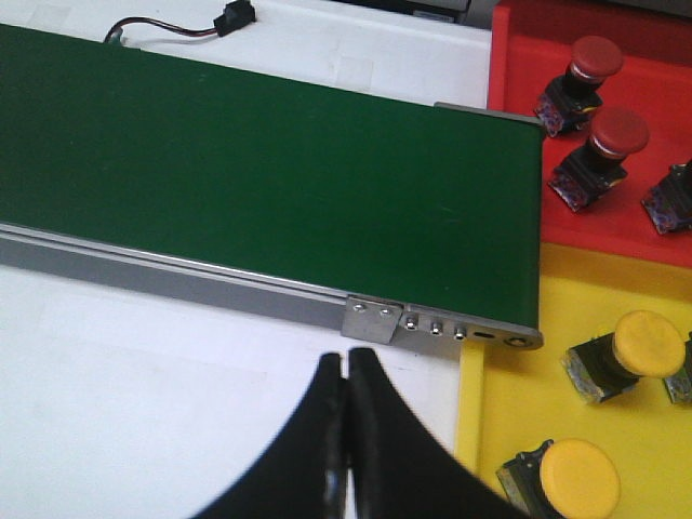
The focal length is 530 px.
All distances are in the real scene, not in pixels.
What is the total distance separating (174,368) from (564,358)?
0.26 m

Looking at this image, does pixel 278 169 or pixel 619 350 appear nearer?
pixel 619 350

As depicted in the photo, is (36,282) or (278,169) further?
(36,282)

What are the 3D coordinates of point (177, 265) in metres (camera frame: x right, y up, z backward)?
(-0.101, -0.010, -0.311)

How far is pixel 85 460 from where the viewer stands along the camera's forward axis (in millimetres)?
321

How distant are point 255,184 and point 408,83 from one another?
8.20 inches

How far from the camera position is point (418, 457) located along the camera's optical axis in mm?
74

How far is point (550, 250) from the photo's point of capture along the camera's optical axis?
37.1 cm

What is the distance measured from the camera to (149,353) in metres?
0.35

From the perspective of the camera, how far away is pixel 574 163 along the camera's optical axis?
0.39 metres

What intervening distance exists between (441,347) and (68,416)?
242 mm

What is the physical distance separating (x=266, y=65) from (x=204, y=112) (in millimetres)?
140

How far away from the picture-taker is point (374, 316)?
0.32m

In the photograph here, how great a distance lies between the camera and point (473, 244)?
0.32 metres

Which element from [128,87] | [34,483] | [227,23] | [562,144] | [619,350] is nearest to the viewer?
[619,350]

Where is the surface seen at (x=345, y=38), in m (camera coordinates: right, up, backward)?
(-0.004, 0.196, -0.496)

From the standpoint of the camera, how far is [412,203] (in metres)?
0.33

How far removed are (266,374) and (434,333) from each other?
0.12 m

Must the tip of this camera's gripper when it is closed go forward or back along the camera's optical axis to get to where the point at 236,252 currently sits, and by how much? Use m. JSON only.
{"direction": "forward", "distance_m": 0.194}

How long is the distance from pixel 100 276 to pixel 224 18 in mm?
258

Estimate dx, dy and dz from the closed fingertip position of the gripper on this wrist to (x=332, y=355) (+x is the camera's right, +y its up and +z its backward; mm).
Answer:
(-4, 9, 6)

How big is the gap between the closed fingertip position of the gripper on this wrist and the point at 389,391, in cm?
2.5

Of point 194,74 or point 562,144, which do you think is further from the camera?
point 562,144

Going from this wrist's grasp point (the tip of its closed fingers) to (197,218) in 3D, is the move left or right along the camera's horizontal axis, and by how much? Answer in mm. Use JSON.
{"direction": "left", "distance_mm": 92}

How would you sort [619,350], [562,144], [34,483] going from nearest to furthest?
[619,350], [34,483], [562,144]

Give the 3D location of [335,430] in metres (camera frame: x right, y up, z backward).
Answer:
(-0.002, -0.028, -0.082)

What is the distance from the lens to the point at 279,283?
30.7 cm
